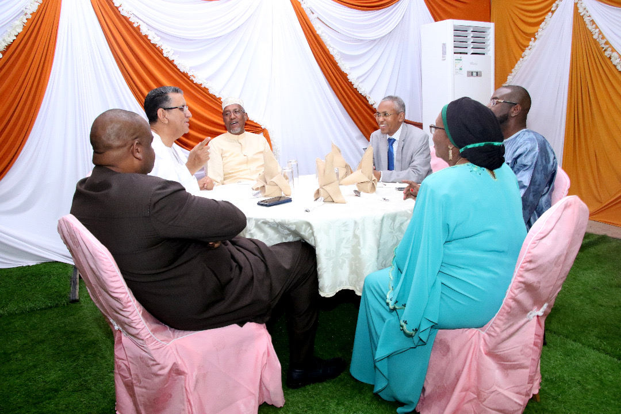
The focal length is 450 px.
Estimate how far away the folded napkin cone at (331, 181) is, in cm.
219.9
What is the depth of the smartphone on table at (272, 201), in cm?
223.2
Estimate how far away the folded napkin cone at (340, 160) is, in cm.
267.0
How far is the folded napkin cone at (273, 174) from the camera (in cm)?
234.8
